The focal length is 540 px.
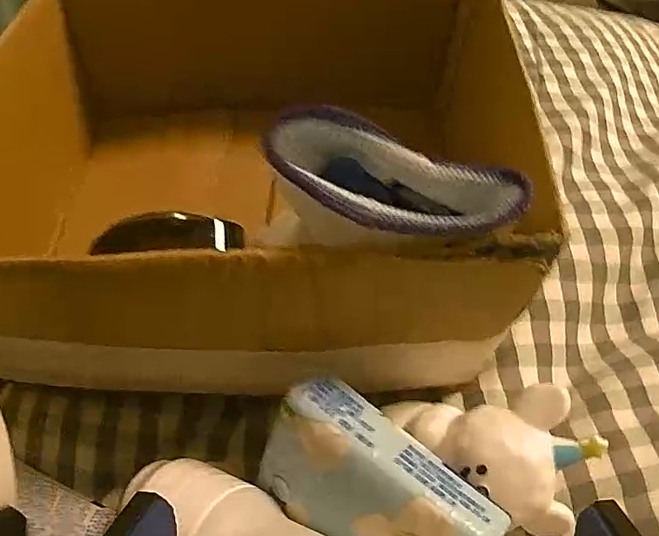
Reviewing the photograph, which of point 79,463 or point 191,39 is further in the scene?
point 191,39

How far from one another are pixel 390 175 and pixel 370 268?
0.025 metres

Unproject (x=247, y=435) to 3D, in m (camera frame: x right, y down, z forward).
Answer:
(-0.034, 0.066, 0.207)

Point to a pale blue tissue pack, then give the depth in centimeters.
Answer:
(379, 480), 14.9 centimeters

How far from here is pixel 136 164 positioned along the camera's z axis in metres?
0.285

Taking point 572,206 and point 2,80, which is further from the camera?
point 572,206

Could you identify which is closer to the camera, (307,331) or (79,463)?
(307,331)

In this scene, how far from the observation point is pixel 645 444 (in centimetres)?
17.0

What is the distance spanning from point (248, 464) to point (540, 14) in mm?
415

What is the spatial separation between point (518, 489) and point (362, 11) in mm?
229

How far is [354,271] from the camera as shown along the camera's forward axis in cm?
13.9

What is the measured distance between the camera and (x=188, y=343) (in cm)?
16.7

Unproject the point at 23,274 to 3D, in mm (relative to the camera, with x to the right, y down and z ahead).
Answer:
(-88, -1, 136)

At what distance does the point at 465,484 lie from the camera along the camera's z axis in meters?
0.149

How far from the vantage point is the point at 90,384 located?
19.6 cm

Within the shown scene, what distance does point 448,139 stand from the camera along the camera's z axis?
0.274 m

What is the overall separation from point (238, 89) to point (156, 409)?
0.177 metres

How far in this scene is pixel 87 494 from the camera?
20.2cm

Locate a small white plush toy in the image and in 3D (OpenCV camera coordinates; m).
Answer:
[501, 455], at (0.054, 0.058, 0.154)
